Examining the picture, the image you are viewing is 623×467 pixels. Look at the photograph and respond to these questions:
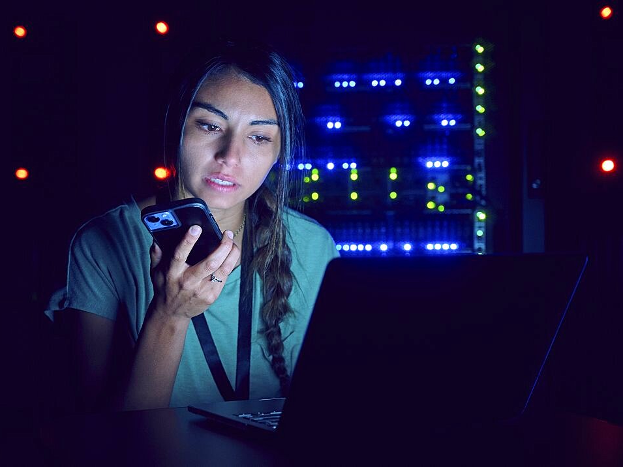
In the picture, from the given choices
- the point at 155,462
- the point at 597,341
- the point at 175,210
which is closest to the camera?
the point at 155,462

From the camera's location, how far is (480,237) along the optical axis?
2.62 meters

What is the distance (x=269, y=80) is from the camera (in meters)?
1.47

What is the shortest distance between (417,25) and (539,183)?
859 mm

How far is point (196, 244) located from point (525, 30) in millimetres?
1938

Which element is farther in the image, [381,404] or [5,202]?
[5,202]

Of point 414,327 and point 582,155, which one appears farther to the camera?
point 582,155

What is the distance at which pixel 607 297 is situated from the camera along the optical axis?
2.30 meters

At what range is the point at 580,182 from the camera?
2402 mm

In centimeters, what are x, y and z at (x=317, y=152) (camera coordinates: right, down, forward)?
(3, -36, 263)

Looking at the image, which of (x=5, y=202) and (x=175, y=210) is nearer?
(x=175, y=210)

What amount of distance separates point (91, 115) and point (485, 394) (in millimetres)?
2202

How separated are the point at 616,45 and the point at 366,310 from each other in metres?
2.18

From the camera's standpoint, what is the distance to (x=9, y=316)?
240cm

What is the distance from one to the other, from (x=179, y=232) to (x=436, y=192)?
1.75 meters

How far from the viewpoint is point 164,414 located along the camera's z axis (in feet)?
2.97

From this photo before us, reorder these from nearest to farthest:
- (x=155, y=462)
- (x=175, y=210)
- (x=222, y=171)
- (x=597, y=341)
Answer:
(x=155, y=462) < (x=175, y=210) < (x=222, y=171) < (x=597, y=341)

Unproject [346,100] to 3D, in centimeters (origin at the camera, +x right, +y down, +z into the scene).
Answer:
(16, -60, 265)

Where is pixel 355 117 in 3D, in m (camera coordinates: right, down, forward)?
(0.20, -0.52, 2.65)

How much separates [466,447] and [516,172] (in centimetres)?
192

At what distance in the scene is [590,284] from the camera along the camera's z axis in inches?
92.0

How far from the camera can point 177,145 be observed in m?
1.43

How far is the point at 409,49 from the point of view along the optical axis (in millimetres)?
2603
